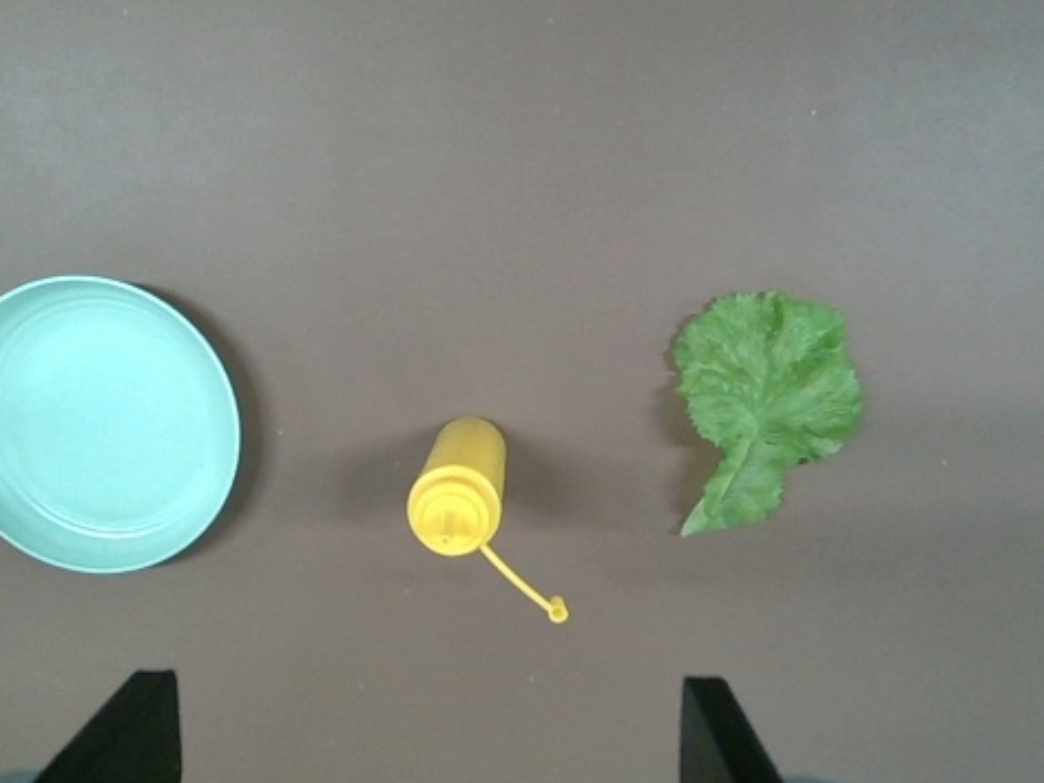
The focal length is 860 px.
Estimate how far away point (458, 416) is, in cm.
57.1
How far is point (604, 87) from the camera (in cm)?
53.2
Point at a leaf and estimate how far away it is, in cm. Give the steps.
Position in the image: (770, 390)
Edges: (763, 292), (774, 507)
Size in the image = sqrt((774 - 763)**2 + (507 - 292)**2) = 215 px
Real size ~ 14.1 cm
Distance from the camera = focal length * real size / size in the image = 860 * 14.1 / 215 = 56.4 cm
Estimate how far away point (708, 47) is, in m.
0.526
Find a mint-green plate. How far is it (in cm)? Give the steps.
Position in the image: (87, 412)
Edges: (90, 277), (90, 571)
Size in the image = 571 - 277 = 294 px
Real size ~ 19.8 cm
Distance from the camera = focal length * real size / size in the image = 860 * 19.8 / 294 = 57.9 cm
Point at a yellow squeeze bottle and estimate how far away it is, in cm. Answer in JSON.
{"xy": [456, 496], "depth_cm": 42.5}
